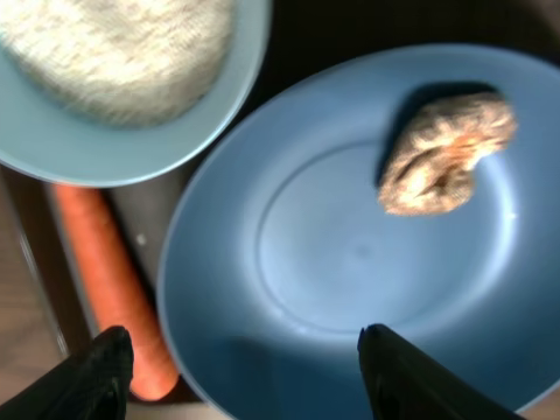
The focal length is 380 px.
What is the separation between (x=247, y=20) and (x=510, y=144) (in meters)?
0.13

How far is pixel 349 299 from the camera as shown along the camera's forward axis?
8.64 inches

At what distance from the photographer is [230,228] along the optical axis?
0.18 metres

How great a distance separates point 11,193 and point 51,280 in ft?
0.17

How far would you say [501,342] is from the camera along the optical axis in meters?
0.21

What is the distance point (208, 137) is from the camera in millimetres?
128

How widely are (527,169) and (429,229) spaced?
1.99 inches

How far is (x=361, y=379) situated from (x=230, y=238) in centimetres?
12.0

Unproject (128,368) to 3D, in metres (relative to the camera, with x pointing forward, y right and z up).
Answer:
(0.093, -0.039, -0.040)

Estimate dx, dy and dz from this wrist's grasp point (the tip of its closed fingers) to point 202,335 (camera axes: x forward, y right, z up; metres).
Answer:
(0.087, -0.029, -0.027)

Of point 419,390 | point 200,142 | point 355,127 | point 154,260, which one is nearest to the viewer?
point 419,390

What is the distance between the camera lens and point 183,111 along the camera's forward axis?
159 mm

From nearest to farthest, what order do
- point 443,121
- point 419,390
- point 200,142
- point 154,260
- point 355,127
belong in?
point 419,390, point 200,142, point 443,121, point 355,127, point 154,260

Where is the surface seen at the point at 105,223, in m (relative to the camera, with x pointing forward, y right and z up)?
(0.173, -0.083, -0.006)

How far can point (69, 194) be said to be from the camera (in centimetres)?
16.3

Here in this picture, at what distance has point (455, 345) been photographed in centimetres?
22.1

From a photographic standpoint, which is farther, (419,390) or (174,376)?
(174,376)

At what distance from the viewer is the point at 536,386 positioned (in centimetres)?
19.7

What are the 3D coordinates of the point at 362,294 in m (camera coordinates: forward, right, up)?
(0.219, 0.046, -0.048)

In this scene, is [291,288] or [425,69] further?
[291,288]

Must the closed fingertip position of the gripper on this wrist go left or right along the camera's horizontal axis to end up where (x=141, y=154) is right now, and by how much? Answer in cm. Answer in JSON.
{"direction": "left", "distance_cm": 4.5}

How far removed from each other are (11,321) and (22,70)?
5.88 inches

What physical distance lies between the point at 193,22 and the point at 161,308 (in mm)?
115

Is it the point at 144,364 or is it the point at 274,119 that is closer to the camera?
the point at 274,119

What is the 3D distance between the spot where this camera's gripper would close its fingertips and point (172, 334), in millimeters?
78

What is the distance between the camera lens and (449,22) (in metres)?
0.17

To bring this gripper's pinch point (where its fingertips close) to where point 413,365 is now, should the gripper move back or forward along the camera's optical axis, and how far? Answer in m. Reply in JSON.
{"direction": "back", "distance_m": 0.022}
